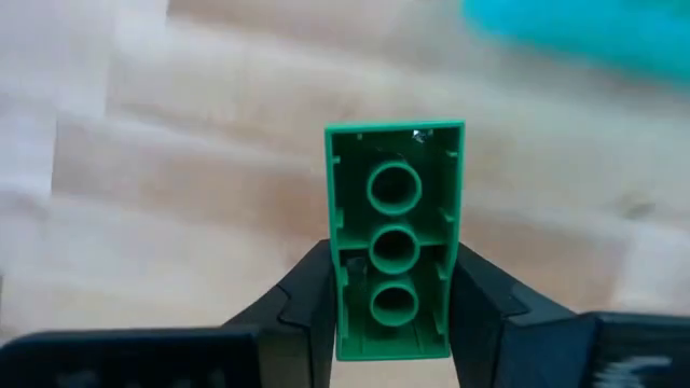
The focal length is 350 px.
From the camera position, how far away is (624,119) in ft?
0.555

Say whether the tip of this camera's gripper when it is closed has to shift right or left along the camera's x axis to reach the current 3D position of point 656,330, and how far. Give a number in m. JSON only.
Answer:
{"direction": "right", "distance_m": 0.021}

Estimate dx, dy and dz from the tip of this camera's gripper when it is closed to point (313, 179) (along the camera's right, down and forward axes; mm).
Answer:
(-29, -26, 61)

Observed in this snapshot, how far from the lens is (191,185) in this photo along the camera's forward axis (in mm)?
170

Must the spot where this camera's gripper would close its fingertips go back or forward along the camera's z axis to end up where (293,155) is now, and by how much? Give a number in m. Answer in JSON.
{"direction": "forward", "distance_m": 0.059}

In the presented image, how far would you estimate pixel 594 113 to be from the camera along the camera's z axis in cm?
16.9

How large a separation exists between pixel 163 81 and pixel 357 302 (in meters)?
0.138

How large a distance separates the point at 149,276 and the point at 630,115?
0.251 metres

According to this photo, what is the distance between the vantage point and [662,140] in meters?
0.171

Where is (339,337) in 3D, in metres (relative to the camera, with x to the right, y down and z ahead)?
(-0.003, 0.038, 0.093)

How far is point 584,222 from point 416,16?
0.131 meters

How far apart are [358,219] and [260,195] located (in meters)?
0.086

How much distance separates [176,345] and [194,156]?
14.8 centimetres

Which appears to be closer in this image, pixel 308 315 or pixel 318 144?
pixel 308 315

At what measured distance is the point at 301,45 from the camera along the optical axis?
162 millimetres

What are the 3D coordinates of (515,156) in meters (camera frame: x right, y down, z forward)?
(0.080, -0.019, 0.171)

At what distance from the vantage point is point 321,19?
16.1 cm

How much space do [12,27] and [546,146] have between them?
256 mm

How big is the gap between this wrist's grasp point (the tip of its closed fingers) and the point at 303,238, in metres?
0.073

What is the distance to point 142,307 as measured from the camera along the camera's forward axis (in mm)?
177

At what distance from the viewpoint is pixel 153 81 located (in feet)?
0.535

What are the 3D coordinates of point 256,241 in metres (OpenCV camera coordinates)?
(-0.047, 0.023, 0.174)

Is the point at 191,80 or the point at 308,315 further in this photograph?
the point at 191,80

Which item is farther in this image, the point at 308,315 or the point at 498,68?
the point at 498,68

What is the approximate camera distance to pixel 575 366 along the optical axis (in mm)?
41
